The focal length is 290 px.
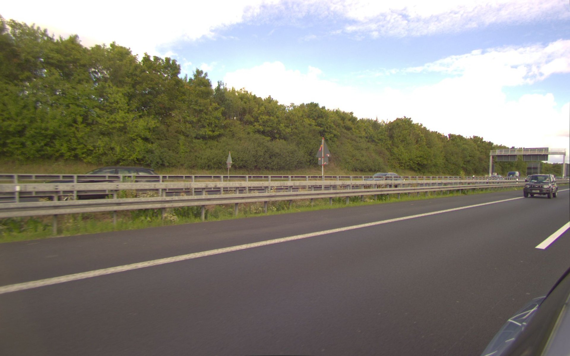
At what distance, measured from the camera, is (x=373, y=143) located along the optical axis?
61603 millimetres

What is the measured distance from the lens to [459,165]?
77.0m

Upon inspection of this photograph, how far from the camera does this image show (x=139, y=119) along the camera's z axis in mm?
29591

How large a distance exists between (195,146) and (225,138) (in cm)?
365

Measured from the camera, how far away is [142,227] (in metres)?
7.90

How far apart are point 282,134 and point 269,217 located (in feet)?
110

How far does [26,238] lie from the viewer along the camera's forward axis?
6.54 metres

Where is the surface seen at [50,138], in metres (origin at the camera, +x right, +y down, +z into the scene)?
(-19.50, -2.97, 24.87)

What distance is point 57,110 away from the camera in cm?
2400

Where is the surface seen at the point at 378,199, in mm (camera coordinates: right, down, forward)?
(5727, 1386, 17295)

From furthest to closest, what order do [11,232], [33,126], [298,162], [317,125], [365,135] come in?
[365,135] > [317,125] > [298,162] > [33,126] > [11,232]

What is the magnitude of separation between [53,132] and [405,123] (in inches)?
2476

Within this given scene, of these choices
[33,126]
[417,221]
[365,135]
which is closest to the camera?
[417,221]

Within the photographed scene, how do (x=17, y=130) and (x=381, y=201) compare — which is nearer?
(x=381, y=201)

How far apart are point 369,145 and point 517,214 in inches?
1783

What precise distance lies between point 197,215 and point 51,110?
21302mm

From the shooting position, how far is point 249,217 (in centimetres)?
981

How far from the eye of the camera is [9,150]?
23437 millimetres

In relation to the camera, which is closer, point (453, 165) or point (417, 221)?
point (417, 221)

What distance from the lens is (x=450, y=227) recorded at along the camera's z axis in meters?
8.24

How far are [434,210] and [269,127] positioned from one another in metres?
29.5

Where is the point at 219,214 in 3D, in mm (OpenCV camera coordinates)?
(-2169, 1365, 10390)

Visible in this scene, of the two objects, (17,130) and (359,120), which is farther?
(359,120)
